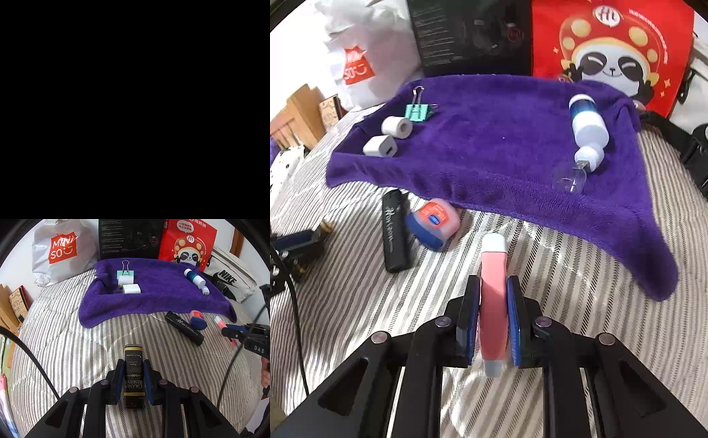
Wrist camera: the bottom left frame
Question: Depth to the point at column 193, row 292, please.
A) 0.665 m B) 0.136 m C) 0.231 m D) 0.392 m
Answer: C

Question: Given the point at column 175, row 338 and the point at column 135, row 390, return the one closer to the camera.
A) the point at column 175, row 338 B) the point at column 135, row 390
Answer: B

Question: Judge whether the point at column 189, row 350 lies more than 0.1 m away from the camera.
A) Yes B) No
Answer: A

